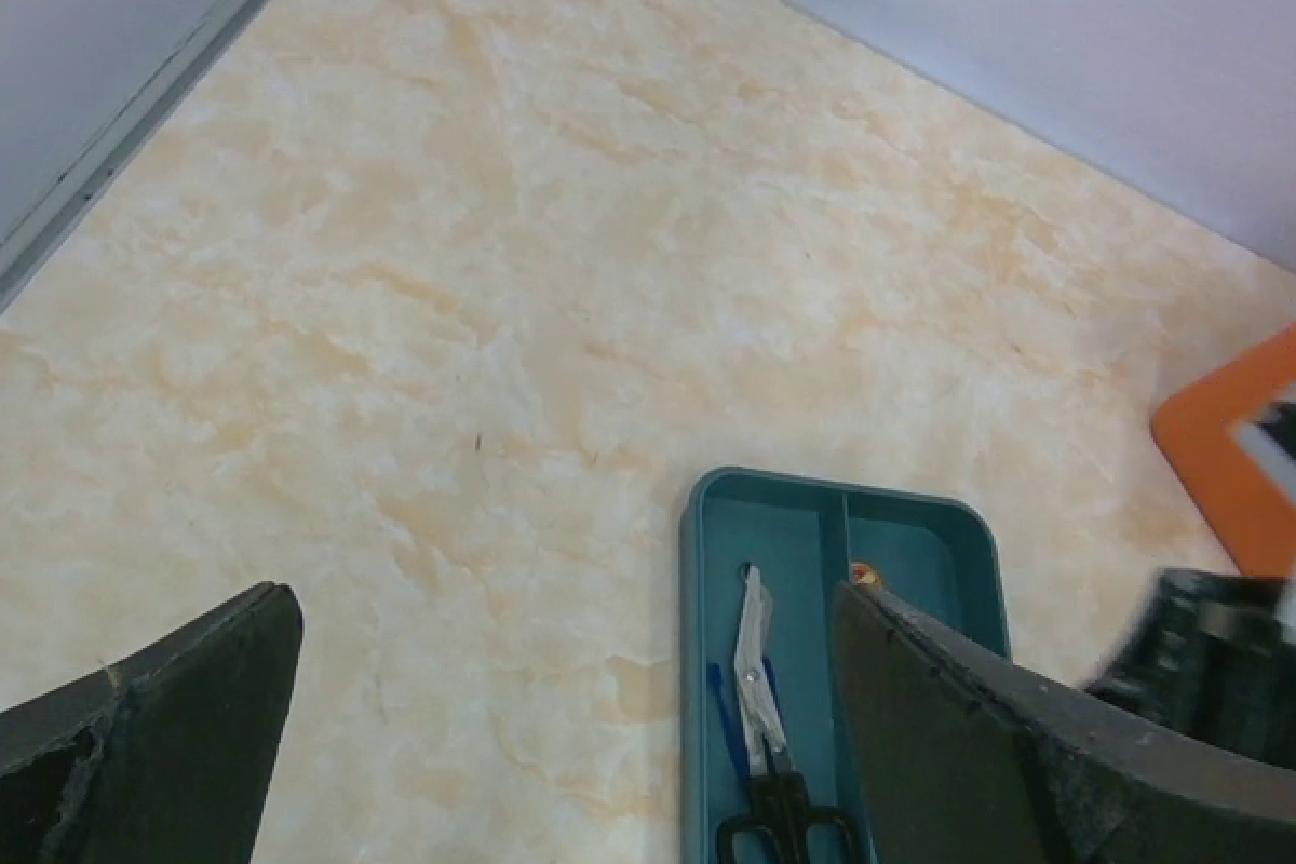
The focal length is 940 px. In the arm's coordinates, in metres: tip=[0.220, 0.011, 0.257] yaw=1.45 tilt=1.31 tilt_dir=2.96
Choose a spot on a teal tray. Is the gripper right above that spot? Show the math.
Teal tray: pixel (798, 525)
Going straight down, the gripper lands at: (416, 791)
Offset right in the picture ≈ 0.176 m
Offset up in the picture ≈ 0.129 m
Picture right, in the arm's axes = (cos(yaw), sin(yaw)) = (cos(1.45), sin(1.45)) = (0.121, 0.993)
Picture up, in the arm's axes = (-sin(yaw), cos(yaw)) = (-0.993, 0.121)
Move = offset right × picture right + offset up × picture up = 0.176 × (0.121, 0.993) + 0.129 × (-0.993, 0.121) = (-0.107, 0.190) m
Goal = tip + move = (0.220, 0.011) + (-0.107, 0.190) = (0.113, 0.201) m
Distance to move = √((-0.107)² + 0.190²) = 0.218 m
Lined up (within 0.02 m)? 0.218 ≥ 0.02, so no
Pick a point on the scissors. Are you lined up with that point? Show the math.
Scissors: pixel (785, 817)
Going straight down, the gripper lands at: (416, 791)
Offset right in the picture ≈ 0.150 m
Offset up in the picture ≈ -0.007 m
Picture right, in the arm's axes = (cos(yaw), sin(yaw)) = (cos(1.45), sin(1.45)) = (0.121, 0.993)
Picture up, in the arm's axes = (-sin(yaw), cos(yaw)) = (-0.993, 0.121)
Move = offset right × picture right + offset up × picture up = 0.150 × (0.121, 0.993) + (-0.007) × (-0.993, 0.121) = (0.025, 0.148) m
Goal = tip + move = (0.220, 0.011) + (0.025, 0.148) = (0.245, 0.159) m
Distance to move = √(0.025² + 0.148²) = 0.150 m
Lined up (within 0.02 m)? 0.150 ≥ 0.02, so no
